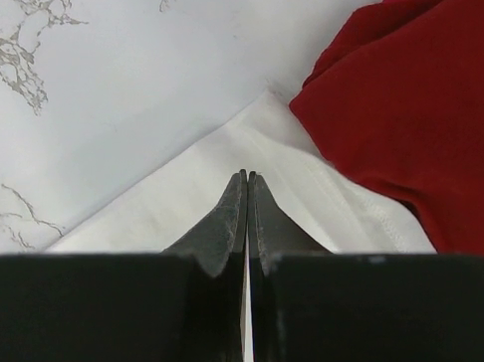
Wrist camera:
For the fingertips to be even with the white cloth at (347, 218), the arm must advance 0.4 in.
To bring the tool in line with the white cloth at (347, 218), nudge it right.
